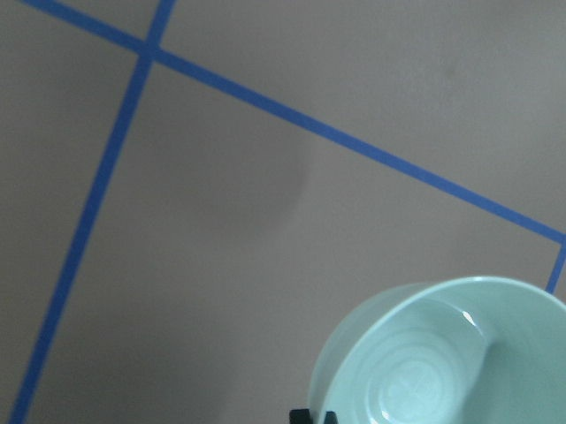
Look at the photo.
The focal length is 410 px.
> Determine whether the surface at (115, 403) is positioned at a distance of less than 20 inches from the camera.
Yes
> Depth to the surface at (427, 16), please. [inches]
Maybe 13.1 inches.
> If I drew a straight line from the surface at (317, 306) to the surface at (427, 16), how long would it be in inches?
My estimate is 9.9 inches.
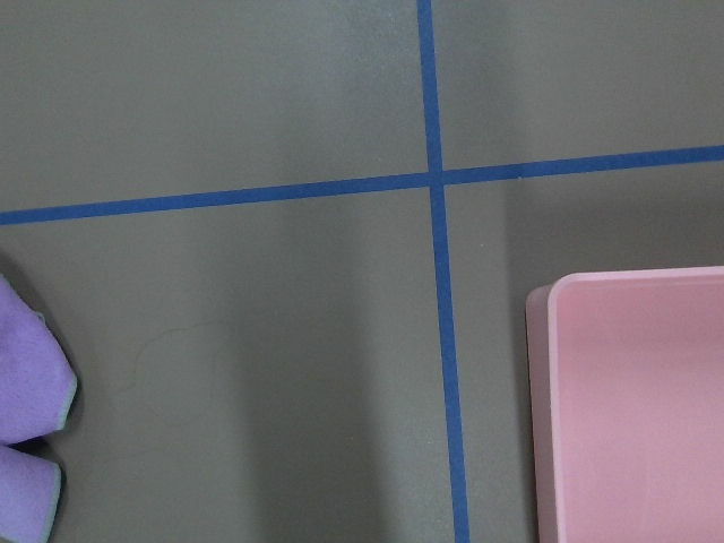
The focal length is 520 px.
> Determine whether the surface at (336, 93) is positioned at a distance of less than 32 inches from the camera.
Yes
> Depth to the surface at (158, 462), please. [inches]
Maybe 15.2 inches.
> If I drew a straight line from the surface at (158, 462) to the surface at (684, 509), how long would it be in inches?
My estimate is 14.4 inches.
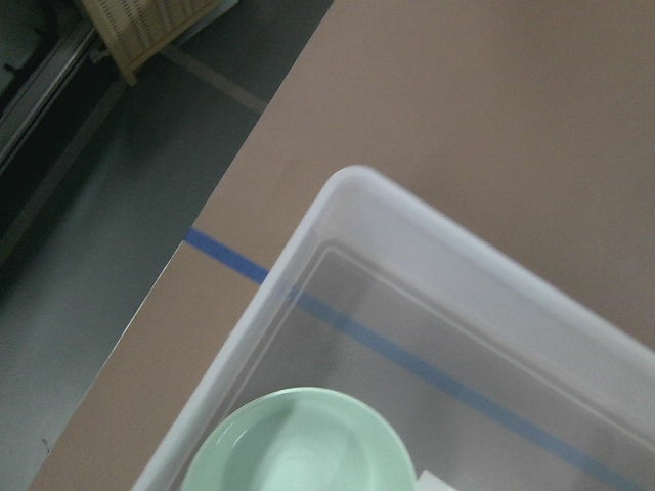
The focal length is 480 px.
> Determine whether the surface at (506, 325) is positioned at a distance of less than 5 inches from the camera.
No
> Depth to the surface at (144, 15), please. [inches]
Maybe 40.1 inches.
> If I drew a straight line from the surface at (526, 332) to the surface at (506, 325), how long would it be in inches?
My estimate is 0.5 inches.
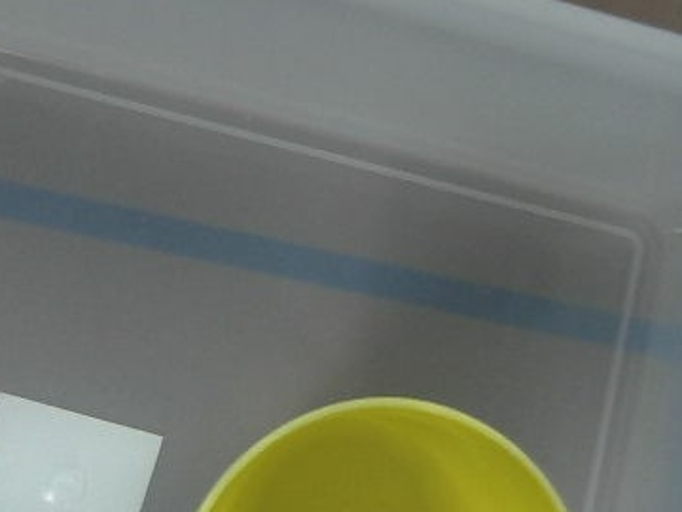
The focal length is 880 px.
> Determine whether the surface at (175, 438) is positioned at a distance of less than 19 inches from the camera.
Yes
> Depth to the surface at (675, 425), please. [inches]
Maybe 9.9 inches.
> If I drew a straight line from the surface at (264, 272) to the surface at (57, 471), how long would it be in inches?
My estimate is 3.0 inches.
